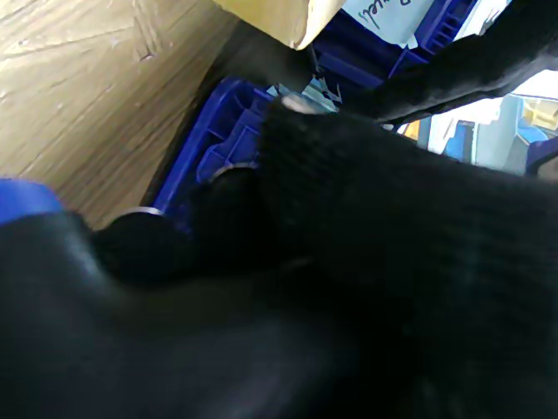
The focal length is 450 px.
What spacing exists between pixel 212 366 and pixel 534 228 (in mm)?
42

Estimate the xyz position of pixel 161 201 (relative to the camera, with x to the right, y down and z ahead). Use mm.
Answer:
(-86, -6, 343)

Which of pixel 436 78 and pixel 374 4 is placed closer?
pixel 436 78

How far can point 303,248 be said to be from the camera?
0.068 meters

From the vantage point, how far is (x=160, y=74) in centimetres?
27.4

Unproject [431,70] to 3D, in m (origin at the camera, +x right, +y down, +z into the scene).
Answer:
(0.073, -0.067, 0.210)

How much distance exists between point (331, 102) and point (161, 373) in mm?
496

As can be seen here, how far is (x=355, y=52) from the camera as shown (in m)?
0.426

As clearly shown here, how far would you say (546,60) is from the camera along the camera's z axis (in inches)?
7.45

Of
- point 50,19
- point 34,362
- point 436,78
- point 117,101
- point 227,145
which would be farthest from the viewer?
point 227,145

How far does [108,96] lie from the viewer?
24.1 centimetres

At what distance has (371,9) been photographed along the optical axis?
41.5cm

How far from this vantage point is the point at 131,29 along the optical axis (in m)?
0.226

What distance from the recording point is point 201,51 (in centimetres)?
30.2

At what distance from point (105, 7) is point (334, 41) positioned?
0.275m

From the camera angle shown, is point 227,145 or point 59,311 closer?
point 59,311

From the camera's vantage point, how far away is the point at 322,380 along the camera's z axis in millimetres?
58

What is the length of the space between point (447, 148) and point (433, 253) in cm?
65.9

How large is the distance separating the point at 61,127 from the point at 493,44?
8.03 inches

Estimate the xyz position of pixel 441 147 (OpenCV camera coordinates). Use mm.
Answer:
(246, -94, 664)

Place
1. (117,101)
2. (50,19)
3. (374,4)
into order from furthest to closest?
(374,4) > (117,101) > (50,19)

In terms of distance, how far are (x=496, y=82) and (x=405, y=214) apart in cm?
17.4

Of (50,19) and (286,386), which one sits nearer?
(286,386)
